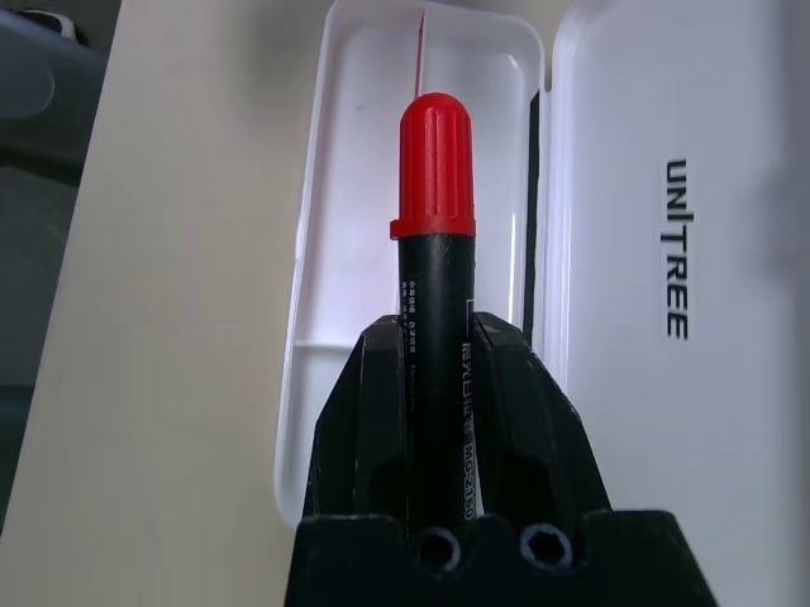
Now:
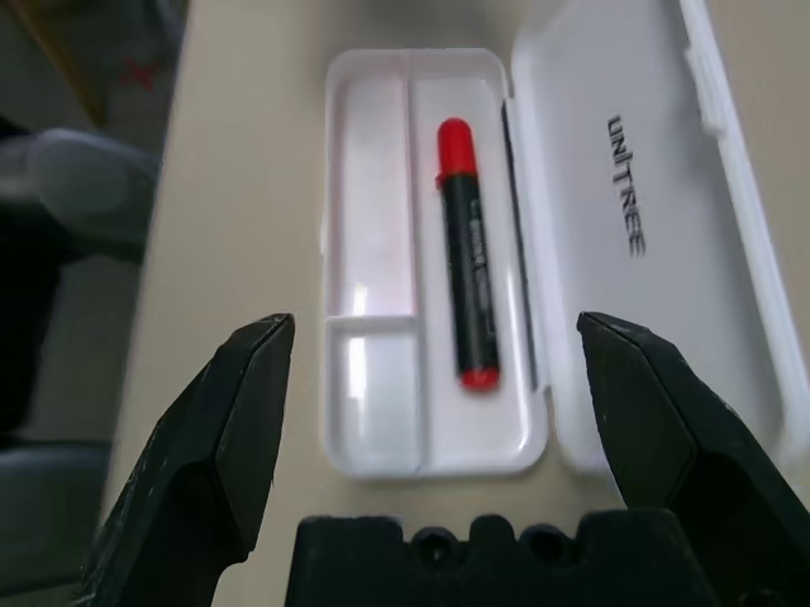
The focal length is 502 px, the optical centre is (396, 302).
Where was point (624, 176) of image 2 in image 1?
[676, 238]
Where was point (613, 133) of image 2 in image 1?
[672, 178]
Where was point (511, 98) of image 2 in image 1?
[547, 91]
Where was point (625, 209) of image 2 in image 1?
[670, 278]
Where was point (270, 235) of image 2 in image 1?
[232, 219]
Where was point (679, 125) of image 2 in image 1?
[766, 202]
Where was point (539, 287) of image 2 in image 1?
[544, 334]
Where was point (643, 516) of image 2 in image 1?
on the gripper
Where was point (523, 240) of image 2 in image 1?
[534, 274]
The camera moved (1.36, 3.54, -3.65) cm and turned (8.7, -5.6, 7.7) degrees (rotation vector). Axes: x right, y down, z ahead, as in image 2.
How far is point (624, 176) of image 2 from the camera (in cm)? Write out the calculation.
In image 1: (676, 238)
Lens distortion: small
Corrected for the turn = (676, 238) rotated by (-8.7, 5.6, -7.7) degrees = (733, 271)
Disparity in x = 733 - 624 = 109 px
Pixels from centre = 733 - 396 = 337 px
Depth = (focal length × move right - pixels from centre × move ahead) / disparity = (502 × 1.36 - 337 × (-3.65)) / 109 = (682.72 - (-1230.05)) / 109 = 1912.77 / 109 = 17.5 cm
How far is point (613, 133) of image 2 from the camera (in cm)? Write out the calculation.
In image 1: (672, 178)
Lens distortion: small
Corrected for the turn = (672, 178) rotated by (-8.7, 5.6, -7.7) degrees = (714, 212)
Disparity in x = 714 - 613 = 101 px
Pixels from centre = 714 - 396 = 318 px
Depth = (focal length × move right - pixels from centre × move ahead) / disparity = (502 × 1.36 - 318 × (-3.65)) / 101 = (682.72 - (-1160.7)) / 101 = 1843.42 / 101 = 18.3 cm
